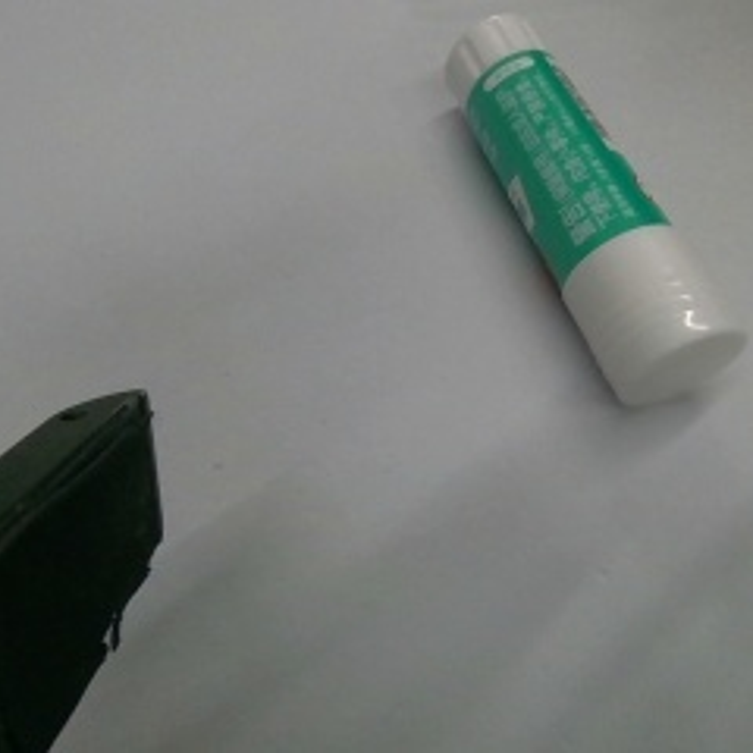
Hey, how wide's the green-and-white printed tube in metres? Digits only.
0.023
